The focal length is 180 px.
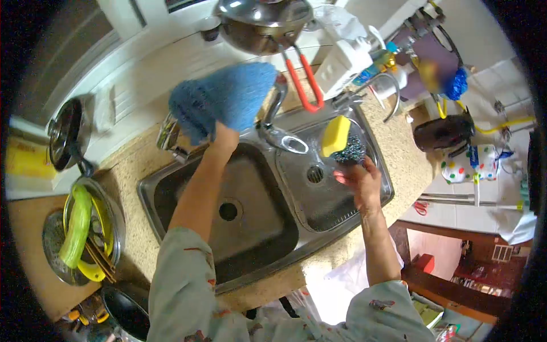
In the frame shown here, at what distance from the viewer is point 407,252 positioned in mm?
1321

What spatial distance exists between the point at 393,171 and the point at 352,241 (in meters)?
0.287

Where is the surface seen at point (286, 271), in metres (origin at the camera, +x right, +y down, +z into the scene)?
(0.039, 0.300, 0.467)

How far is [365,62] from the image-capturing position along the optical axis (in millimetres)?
304

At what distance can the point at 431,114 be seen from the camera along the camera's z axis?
0.542 meters

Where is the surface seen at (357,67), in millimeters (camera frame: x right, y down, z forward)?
(190, -237, 318)

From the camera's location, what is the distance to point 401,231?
4.368ft

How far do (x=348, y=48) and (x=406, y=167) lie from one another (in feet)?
1.603

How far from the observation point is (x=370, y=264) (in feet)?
1.021

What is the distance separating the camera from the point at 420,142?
550 mm

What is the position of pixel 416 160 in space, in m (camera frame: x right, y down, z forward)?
(0.581, -0.046, 0.543)

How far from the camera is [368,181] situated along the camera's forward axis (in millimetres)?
331

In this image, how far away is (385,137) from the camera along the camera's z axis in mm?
525

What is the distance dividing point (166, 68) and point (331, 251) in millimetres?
668

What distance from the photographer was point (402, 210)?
0.519 meters
